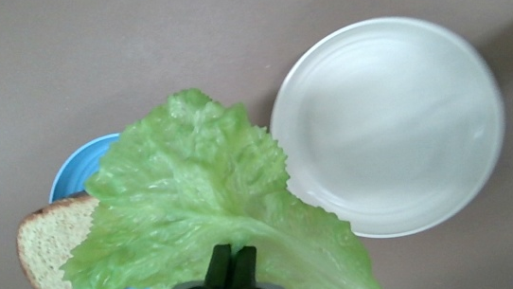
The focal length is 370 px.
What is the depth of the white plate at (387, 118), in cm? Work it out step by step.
Actual size ≈ 19.7 cm
Edge pixels: (296, 64), (484, 183)
Apparent size = √((484 - 296)² + (183 - 64)²) = 222 px
Depth = focal length × actual size / apparent size = 370 × 19.7 / 222 = 32.8 cm
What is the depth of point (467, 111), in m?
0.327
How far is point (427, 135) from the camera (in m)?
0.342
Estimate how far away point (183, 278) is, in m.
0.164
